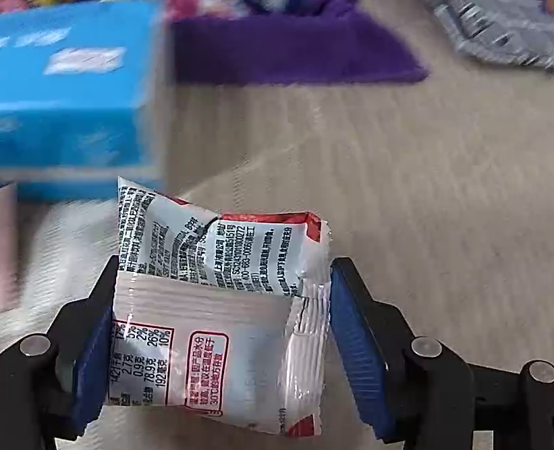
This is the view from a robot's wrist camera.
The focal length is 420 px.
Estimate, in the real 3D scene, the distance from point (x=218, y=79) to point (x=256, y=56).
2.5 cm.
How far is point (x=256, y=56) from me, looking through this camera?
21.0 cm.
Quick one: depth of point (x=218, y=79)?
21.8 cm.
Depth to point (x=350, y=349), please.
9.5 cm.
camera to point (x=281, y=0) distance pls
22.5 cm.
From the camera, how far is point (x=156, y=381)?
9.1 cm.
Which is closer to where the photo was taken from, point (x=208, y=324) or point (x=236, y=188)?
Point (x=208, y=324).
Between point (x=156, y=381) and point (x=236, y=188), what's the distance?
10.3 cm.
